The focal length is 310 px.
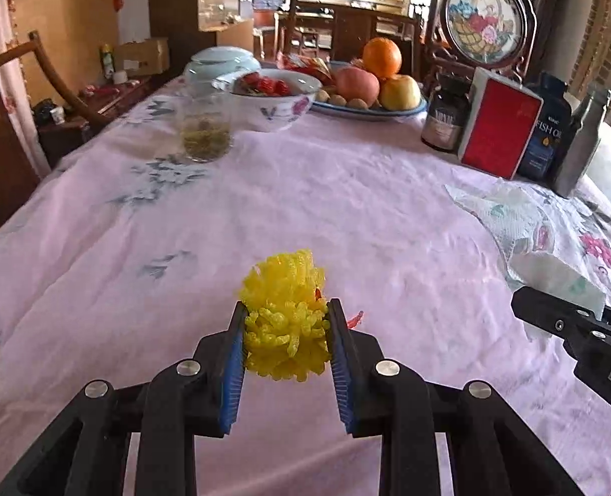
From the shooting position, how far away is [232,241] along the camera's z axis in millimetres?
255

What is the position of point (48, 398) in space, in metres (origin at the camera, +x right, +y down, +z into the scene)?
(-0.169, 0.104, 0.134)

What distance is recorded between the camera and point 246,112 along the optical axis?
0.366 metres

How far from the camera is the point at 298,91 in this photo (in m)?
0.437

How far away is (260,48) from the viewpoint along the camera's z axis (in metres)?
3.223

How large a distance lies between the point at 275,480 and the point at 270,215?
0.715ft

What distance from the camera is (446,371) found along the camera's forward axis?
0.189 metres

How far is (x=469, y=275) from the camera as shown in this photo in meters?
0.254

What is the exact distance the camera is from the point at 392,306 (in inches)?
8.88

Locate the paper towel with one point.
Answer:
(559, 279)

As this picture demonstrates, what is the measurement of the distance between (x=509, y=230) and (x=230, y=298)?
12.27 inches

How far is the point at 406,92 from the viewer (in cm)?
47.2

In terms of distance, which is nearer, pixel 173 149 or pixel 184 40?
pixel 173 149

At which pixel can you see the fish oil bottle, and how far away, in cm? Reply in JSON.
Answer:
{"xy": [546, 132], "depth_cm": 34.4}

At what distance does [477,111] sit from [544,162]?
6.38 inches

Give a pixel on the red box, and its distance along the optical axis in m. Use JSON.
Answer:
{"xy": [499, 127], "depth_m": 0.348}

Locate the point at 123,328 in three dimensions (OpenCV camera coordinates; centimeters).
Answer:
(-12.7, 5.9, 18.5)

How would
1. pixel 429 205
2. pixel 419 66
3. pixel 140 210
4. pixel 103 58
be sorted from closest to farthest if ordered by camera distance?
pixel 140 210
pixel 429 205
pixel 419 66
pixel 103 58

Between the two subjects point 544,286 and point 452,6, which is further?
point 452,6

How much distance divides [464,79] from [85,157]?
529 millimetres
